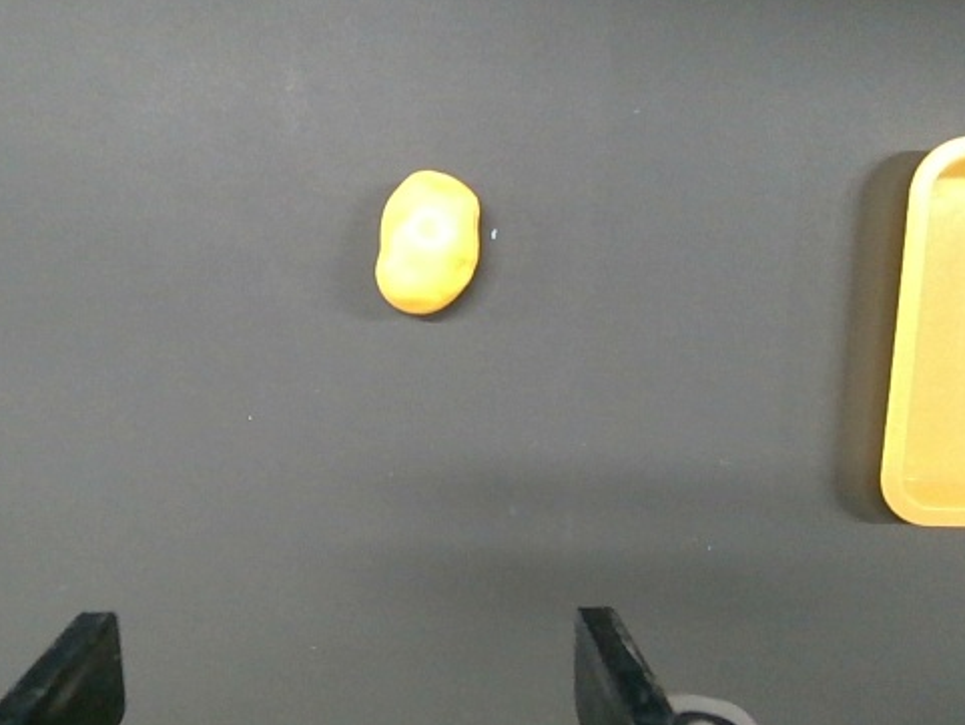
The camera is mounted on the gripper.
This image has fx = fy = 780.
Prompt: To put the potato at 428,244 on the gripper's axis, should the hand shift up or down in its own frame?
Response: up

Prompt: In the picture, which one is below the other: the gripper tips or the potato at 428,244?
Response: the gripper tips

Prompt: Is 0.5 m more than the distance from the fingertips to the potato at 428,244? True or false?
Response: true

